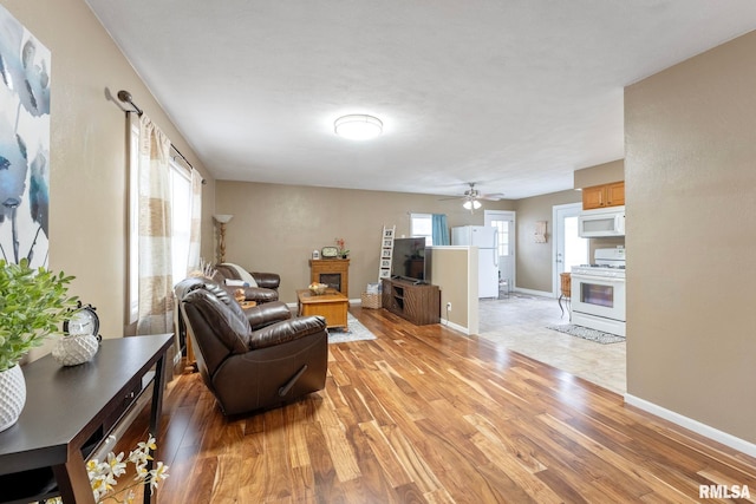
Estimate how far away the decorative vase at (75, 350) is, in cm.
117.6
